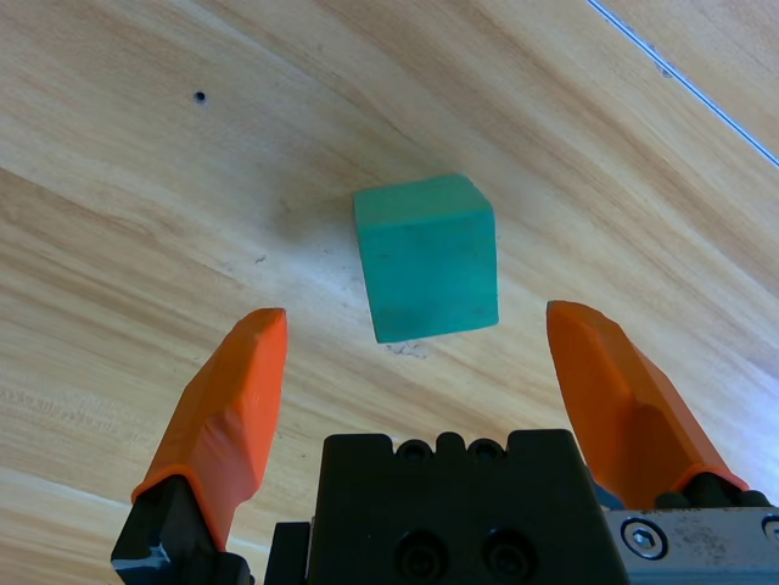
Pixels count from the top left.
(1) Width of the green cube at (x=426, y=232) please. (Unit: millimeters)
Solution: Around 40 mm
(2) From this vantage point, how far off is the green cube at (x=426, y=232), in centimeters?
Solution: Around 14 cm
